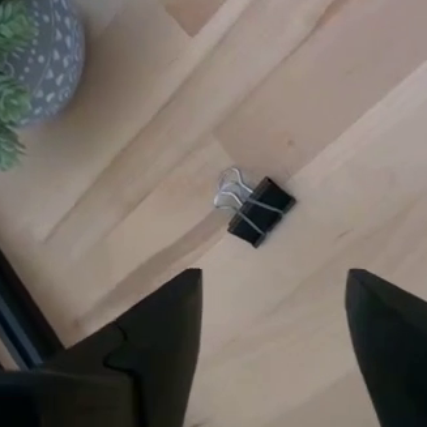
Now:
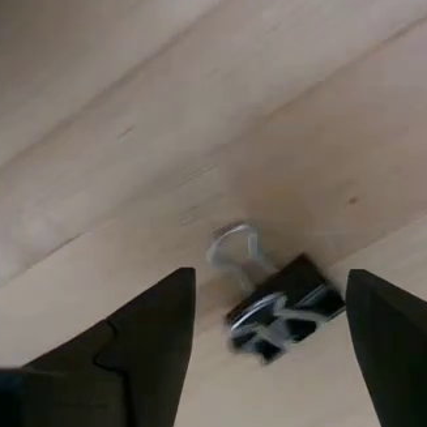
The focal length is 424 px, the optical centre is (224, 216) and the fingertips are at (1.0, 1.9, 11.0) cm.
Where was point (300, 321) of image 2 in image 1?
[272, 214]
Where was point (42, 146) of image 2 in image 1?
[129, 148]
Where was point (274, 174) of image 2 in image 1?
[245, 137]
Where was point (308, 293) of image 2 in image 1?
[273, 197]
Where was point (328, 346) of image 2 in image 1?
[294, 233]
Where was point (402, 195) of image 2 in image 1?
[316, 133]
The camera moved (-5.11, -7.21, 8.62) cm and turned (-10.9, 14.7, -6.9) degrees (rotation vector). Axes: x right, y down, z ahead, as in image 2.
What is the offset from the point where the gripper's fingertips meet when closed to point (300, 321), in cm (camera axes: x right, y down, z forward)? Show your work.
In image 1: (272, 214)
Lens distortion: small
With the camera's turn undone = (272, 214) rotated by (10.9, -14.7, 6.9) degrees = (167, 131)
Parallax in y = 131 − 321 = -190 px
Pixels from centre = 131 − 216 = -85 px
Depth = (focal length × move down − pixels from centre × move ahead) / parallax = (424 × (-7.21) − (-85) × 8.62) / (-190) = (-3057.04 − (-732.7)) / (-190) = -2324.34 / (-190) = 12.2 cm
Right of the camera = (x − centre x) × depth / focal length = (300 − 224) × 12.2 / 424 = 2.2 cm
Down from the camera = (y − centre y) × depth / focal length = (321 − 216) × 12.2 / 424 = 3.0 cm
Offset = (right, down, depth) − fingertips = (2.2, 3.0, 12.2) − (1.0, 1.9, 11.0) = (1.2, 1.1, 1.2) cm
Is that point where the fingertips would close? maybe
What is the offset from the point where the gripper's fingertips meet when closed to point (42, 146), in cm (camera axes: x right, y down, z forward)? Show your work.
In image 1: (129, 148)
Lens distortion: small
With the camera's turn undone = (129, 148) rotated by (10.9, -14.7, 6.9) degrees = (11, 30)
Parallax in y = 30 − 146 = -116 px
Pixels from centre = 30 − 216 = -186 px
Depth = (focal length × move down − pixels from centre × move ahead) / parallax = (424 × (-7.21) − (-186) × 8.62) / (-116) = (-3057.04 − (-1603.32)) / (-116) = -1453.72 / (-116) = 12.5 cm
Right of the camera = (x − centre x) × depth / focal length = (42 − 224) × 12.5 / 424 = -5.4 cm
Down from the camera = (y − centre y) × depth / focal length = (146 − 216) × 12.5 / 424 = -2.1 cm
Offset = (right, down, depth) − fingertips = (-5.4, -2.1, 12.5) − (1.0, 1.9, 11.0) = (-6.4, -4.0, 1.5) cm
Is that point where the fingertips would close? no
